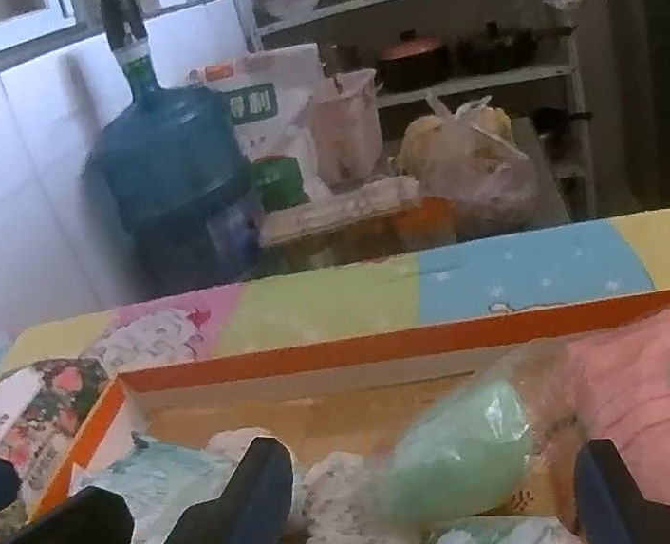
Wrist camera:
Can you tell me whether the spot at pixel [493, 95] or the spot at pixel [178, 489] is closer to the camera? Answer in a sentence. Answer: Of the spot at pixel [493, 95] and the spot at pixel [178, 489], the camera is closer to the spot at pixel [178, 489].
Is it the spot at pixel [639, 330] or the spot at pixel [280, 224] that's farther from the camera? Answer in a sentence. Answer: When the spot at pixel [639, 330] and the spot at pixel [280, 224] are compared by camera distance, the farther is the spot at pixel [280, 224].
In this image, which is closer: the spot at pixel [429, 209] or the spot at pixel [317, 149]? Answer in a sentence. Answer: Looking at the spot at pixel [429, 209] and the spot at pixel [317, 149], the camera sits closer to the spot at pixel [429, 209].
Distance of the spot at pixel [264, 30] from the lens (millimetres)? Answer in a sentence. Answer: In camera coordinates, the spot at pixel [264, 30] has a depth of 1776 mm.
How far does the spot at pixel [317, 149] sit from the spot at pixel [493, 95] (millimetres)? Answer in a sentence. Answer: The straight-line distance between the spot at pixel [493, 95] and the spot at pixel [317, 149] is 788 mm.
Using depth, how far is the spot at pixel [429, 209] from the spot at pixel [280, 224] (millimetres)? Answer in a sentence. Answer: The estimated distance from the spot at pixel [280, 224] to the spot at pixel [429, 209] is 256 mm.
